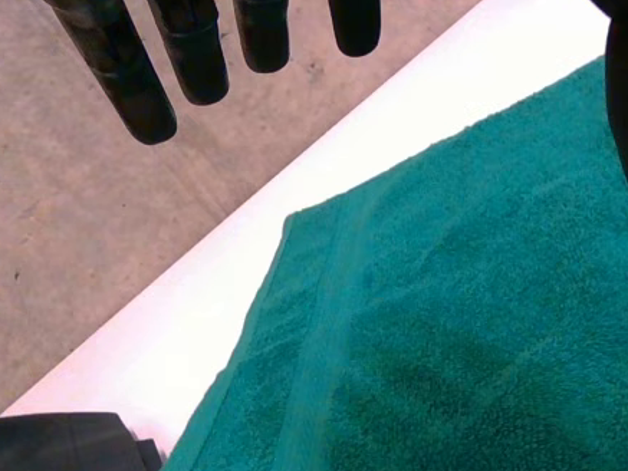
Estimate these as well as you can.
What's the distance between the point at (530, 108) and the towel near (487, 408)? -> 281mm.
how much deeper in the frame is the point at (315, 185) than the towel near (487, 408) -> 391mm.
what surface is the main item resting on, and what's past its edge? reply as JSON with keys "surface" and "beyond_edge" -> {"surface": "plain white surface, likely a tabletop", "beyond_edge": "mottled brownish floor"}
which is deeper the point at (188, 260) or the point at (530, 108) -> The point at (188, 260).
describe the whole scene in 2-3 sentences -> A teal terry towel with a flat woven band near one end covers much of the right and lower part of the view, lying on a bright white surface. Beyond the surface's diagonal edge is a mottled brownish floor. Black robot fingers hang in from the top, and other dark parts show at the lower left and right edges.
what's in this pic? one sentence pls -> A teal towel lies on a white surface, with black gripper fingers at the edges of the view and a brownish floor beyond.
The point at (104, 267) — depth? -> 667mm.
